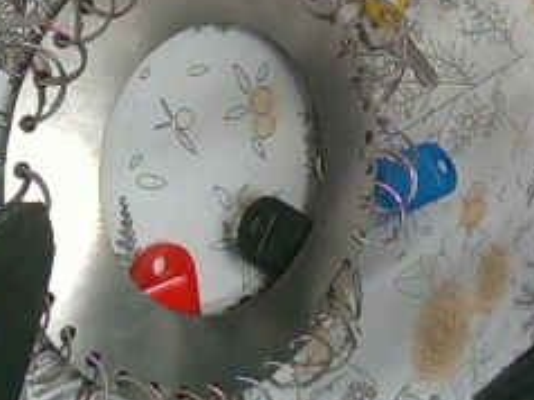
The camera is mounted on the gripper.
After a left-right flip of the image, is the red tag near (162, 270) to the right or left of the blue tag near (436, 178)?
A) right
B) left
A
Looking at a transparency of this image from its reverse side, is the blue tag near (436, 178) to the right or left?
A) right
B) left
B
If y grows downward from the top of the photo, does the red tag near (162, 270) have a smaller y than the blue tag near (436, 178)?
A) no
B) yes
A
